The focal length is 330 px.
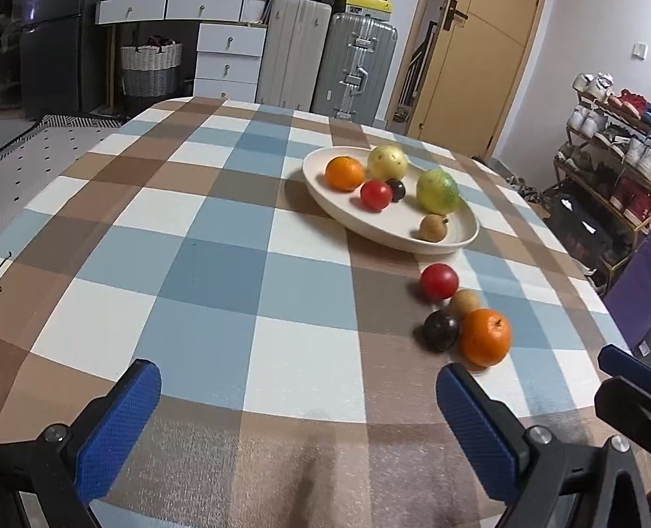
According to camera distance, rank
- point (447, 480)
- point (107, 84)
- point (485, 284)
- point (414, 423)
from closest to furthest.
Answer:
point (447, 480)
point (414, 423)
point (485, 284)
point (107, 84)

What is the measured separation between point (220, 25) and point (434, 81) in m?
1.34

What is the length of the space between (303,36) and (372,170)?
57.23 inches

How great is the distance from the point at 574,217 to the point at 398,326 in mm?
988

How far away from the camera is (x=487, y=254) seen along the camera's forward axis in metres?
0.34

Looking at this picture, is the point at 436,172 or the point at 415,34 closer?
the point at 436,172

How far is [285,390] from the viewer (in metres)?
0.17

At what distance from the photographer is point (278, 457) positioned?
13.9 cm

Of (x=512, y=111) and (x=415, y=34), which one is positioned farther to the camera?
(x=512, y=111)

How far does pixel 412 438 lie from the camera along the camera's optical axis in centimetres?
16.3

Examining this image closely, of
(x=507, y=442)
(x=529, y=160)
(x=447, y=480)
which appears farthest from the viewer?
(x=529, y=160)

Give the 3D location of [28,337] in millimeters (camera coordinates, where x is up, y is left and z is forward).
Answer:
(-44, 176, 135)

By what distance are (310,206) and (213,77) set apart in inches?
63.21

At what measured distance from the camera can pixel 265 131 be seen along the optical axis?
0.46m

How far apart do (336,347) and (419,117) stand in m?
2.16

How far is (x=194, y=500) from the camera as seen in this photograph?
111 mm

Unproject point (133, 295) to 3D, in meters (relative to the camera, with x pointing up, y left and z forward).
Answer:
(-0.020, 0.122, 0.186)

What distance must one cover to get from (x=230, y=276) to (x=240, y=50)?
166.2cm

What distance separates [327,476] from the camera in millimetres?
137

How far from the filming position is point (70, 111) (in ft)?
4.62

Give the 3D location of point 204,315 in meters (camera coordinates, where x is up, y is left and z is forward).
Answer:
(-0.032, 0.074, 0.192)

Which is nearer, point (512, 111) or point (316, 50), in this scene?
point (316, 50)

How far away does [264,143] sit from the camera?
1.388 feet
